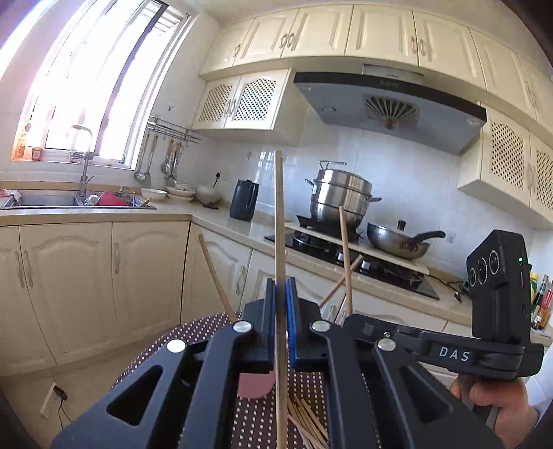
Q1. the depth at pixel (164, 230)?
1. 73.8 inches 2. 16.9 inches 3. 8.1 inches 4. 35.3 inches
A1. 4. 35.3 inches

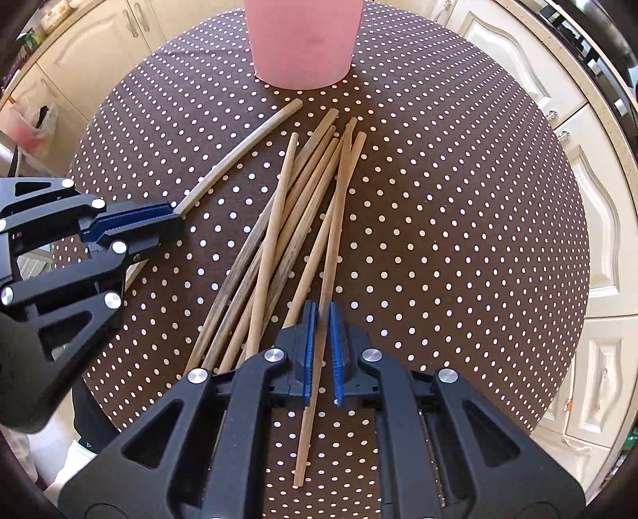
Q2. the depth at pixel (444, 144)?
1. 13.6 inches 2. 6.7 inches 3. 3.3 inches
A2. 2. 6.7 inches

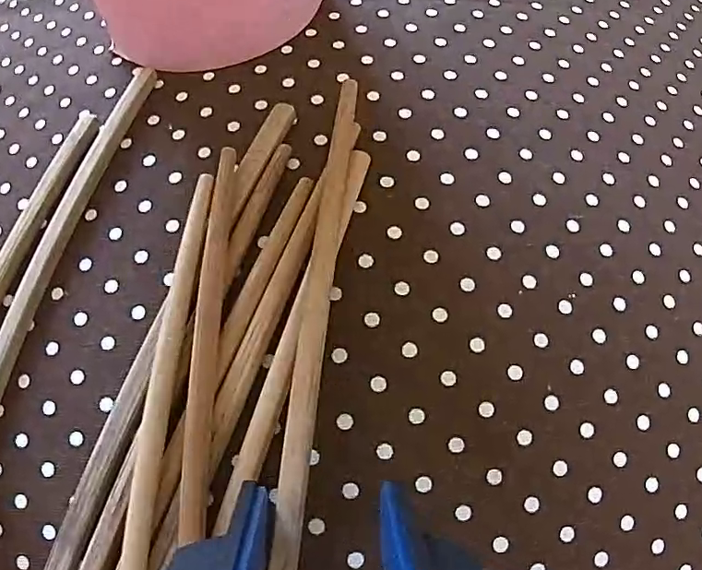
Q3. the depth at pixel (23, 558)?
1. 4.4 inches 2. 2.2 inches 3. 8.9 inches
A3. 1. 4.4 inches

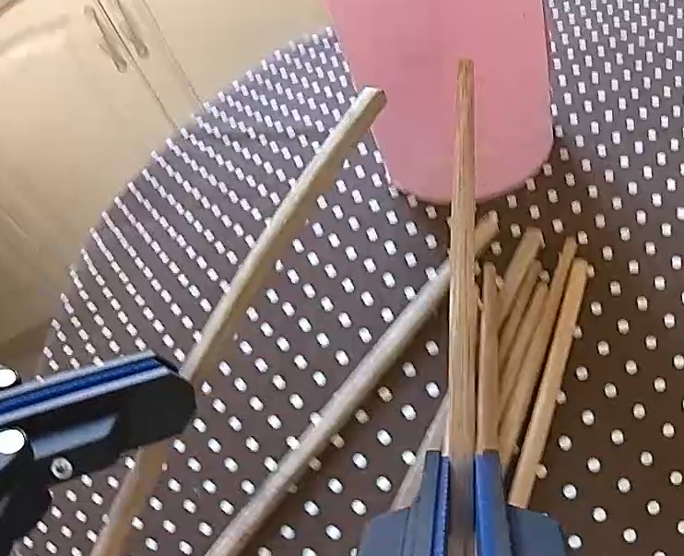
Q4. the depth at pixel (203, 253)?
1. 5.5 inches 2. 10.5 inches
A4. 2. 10.5 inches

